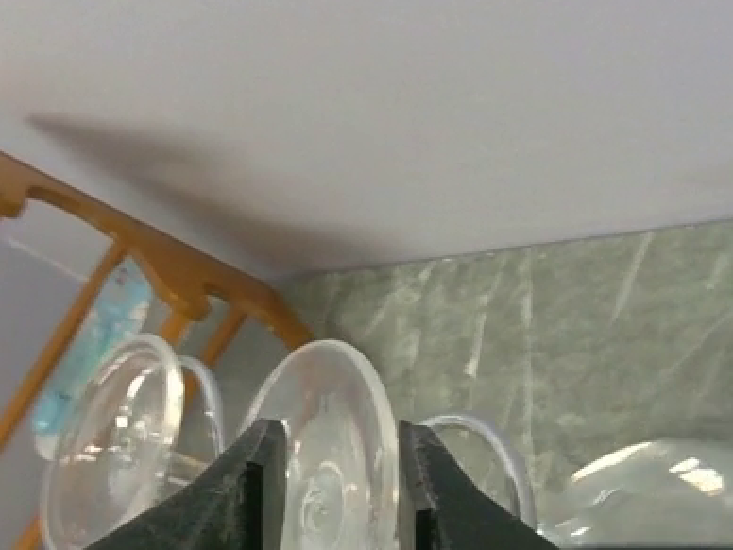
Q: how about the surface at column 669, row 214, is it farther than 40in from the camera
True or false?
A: false
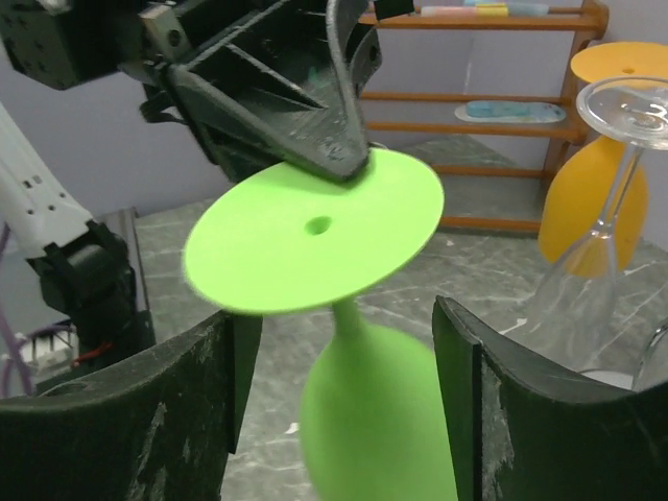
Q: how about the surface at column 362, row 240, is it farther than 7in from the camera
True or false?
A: false
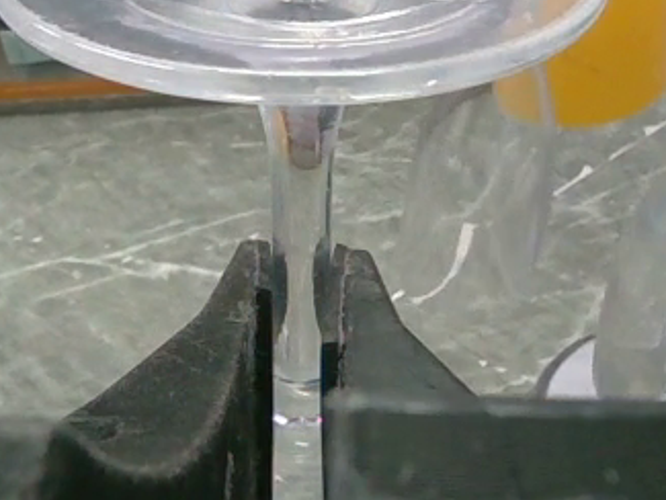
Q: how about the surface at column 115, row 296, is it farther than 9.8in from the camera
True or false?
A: true
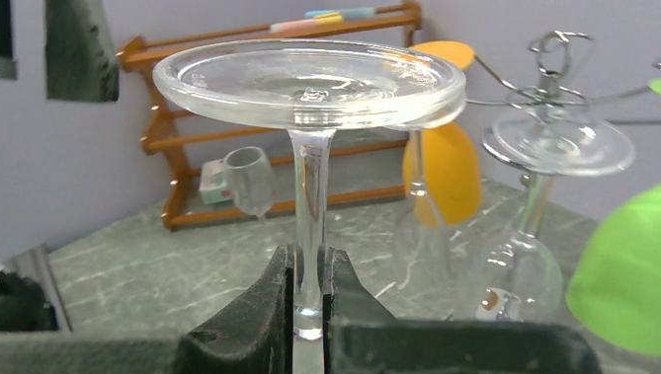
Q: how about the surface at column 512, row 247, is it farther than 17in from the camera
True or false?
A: false
